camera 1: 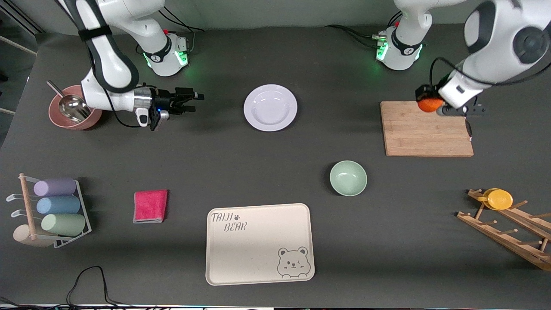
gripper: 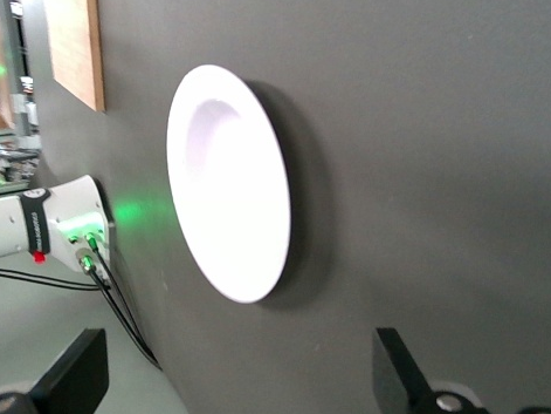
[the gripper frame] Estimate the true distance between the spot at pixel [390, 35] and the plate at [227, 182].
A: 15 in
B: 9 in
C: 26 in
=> B
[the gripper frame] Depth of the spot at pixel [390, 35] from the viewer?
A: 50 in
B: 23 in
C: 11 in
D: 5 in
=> C
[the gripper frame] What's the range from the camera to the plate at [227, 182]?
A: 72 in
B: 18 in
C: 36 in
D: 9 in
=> B
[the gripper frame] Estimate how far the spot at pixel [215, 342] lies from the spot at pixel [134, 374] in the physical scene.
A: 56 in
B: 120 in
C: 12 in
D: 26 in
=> C
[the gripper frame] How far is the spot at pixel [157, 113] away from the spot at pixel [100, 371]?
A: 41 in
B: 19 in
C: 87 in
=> B
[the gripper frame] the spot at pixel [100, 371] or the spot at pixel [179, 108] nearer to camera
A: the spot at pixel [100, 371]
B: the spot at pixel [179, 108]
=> A
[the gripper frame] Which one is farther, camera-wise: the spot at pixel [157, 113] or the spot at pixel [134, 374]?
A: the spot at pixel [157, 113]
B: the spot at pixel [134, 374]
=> B
